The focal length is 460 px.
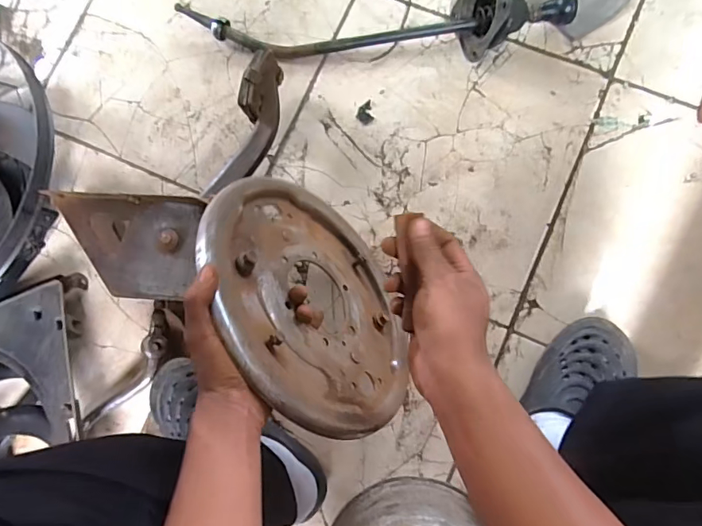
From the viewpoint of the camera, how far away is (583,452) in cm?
44.3

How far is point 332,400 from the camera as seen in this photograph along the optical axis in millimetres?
441

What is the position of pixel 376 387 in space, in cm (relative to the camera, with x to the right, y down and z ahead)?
(2.8, 13.9, 51.6)

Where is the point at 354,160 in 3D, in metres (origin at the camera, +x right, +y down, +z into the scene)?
(0.004, -0.148, 0.666)

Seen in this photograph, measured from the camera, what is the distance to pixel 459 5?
66.0 cm

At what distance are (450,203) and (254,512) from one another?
1.531 feet

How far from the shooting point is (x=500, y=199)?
2.137 feet

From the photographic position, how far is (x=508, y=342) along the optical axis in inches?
24.72

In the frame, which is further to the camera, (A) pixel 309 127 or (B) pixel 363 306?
(A) pixel 309 127

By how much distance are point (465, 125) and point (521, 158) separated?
91mm

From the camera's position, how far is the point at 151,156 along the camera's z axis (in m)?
0.68

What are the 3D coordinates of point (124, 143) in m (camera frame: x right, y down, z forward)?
(-0.340, -0.180, 0.681)

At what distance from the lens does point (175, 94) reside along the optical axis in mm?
687

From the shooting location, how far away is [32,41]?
70.0 cm

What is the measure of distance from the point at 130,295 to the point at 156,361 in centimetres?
9.6

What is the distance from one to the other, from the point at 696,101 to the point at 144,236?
30.34 inches

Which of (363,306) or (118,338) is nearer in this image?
(363,306)

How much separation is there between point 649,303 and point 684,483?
13.25 inches

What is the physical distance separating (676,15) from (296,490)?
0.81m

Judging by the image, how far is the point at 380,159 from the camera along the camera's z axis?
26.17 inches

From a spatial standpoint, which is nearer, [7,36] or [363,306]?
[363,306]
